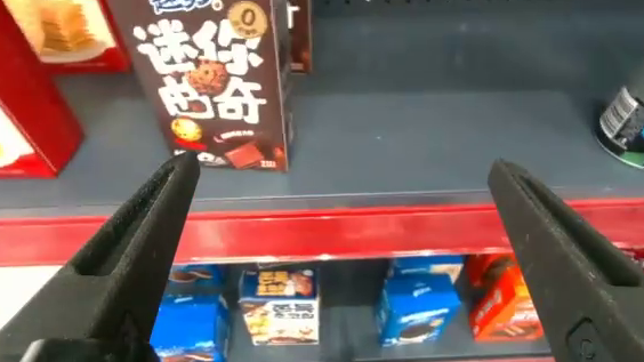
Along the viewing direction, how far away is the brown cookie box at (217,75)? Give it in inches. Roughly is fine.
8 inches
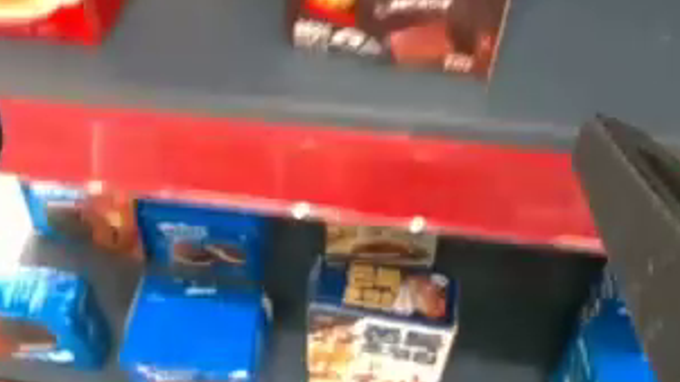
Along the viewing direction, how far away is the surface at (283,200)? Give it in inches. Roughly is fine.
13 inches
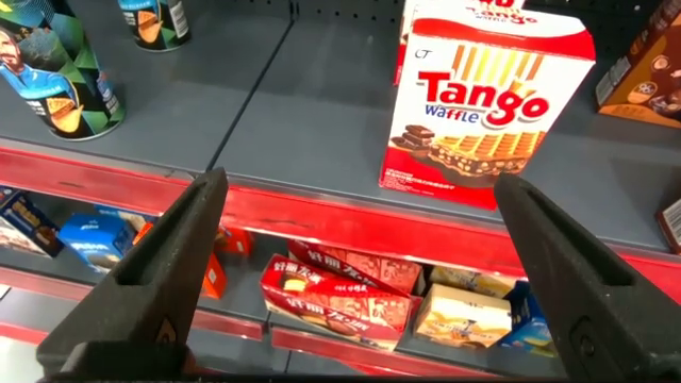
Along the viewing direction, how far away is the Tango wafer box at (484,101)? Give it in inches. Roughly is fine.
9 inches
